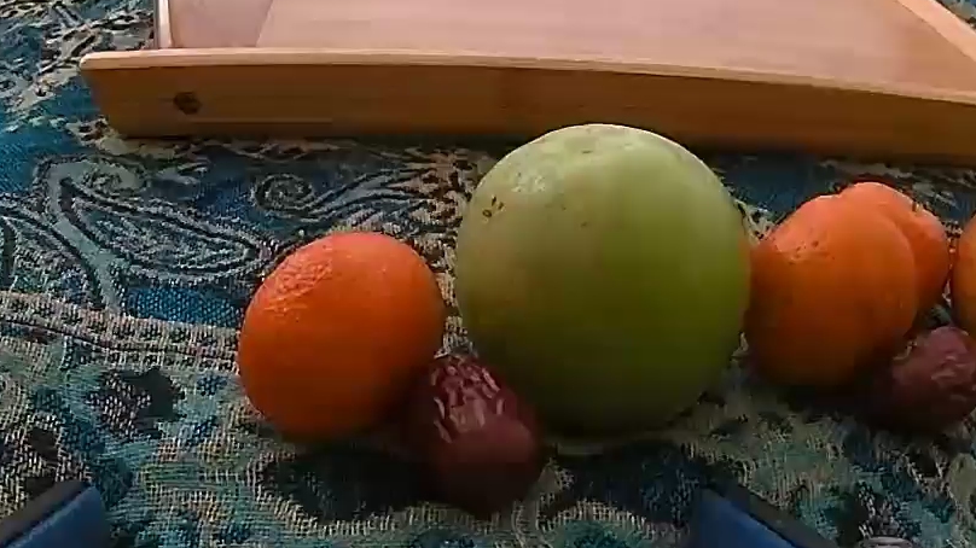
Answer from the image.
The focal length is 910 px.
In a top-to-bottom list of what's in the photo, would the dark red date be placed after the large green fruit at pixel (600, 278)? Yes.
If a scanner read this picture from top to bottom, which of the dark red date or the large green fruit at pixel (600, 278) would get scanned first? The large green fruit.
